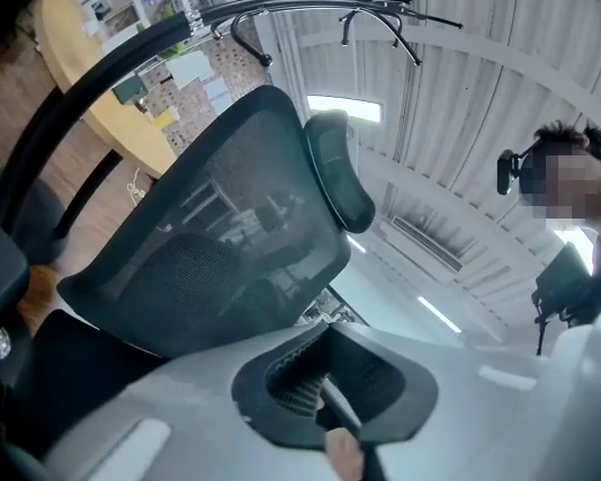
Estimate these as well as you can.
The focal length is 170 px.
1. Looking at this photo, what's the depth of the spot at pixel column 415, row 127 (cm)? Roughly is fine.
146 cm
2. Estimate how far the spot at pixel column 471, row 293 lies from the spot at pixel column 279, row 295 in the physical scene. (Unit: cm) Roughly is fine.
378 cm
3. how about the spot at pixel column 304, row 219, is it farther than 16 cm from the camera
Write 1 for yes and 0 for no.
1
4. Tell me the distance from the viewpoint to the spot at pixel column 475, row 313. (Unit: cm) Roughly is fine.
204 cm
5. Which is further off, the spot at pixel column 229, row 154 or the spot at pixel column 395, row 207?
the spot at pixel column 395, row 207
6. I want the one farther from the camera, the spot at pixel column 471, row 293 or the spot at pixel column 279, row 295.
the spot at pixel column 471, row 293
